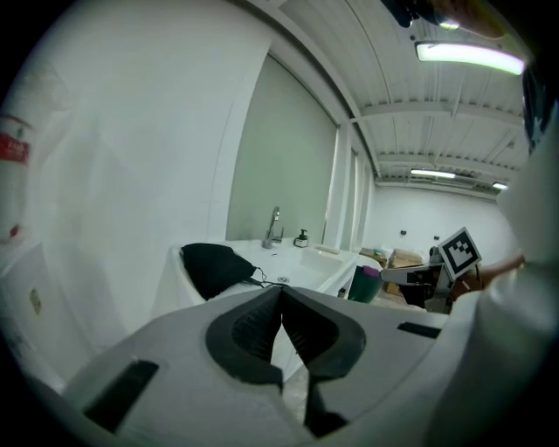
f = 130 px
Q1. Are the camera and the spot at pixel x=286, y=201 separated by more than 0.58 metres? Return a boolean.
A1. true

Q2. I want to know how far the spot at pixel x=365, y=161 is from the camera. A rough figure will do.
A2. 2.7 metres

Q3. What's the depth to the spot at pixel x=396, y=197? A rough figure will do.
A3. 3.5 metres

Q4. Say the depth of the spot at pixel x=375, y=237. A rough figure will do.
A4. 3.8 metres

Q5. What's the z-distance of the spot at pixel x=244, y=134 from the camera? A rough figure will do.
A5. 0.8 metres

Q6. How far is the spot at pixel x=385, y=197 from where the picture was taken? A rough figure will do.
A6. 3.7 metres

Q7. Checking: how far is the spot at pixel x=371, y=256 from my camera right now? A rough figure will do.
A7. 2.0 metres

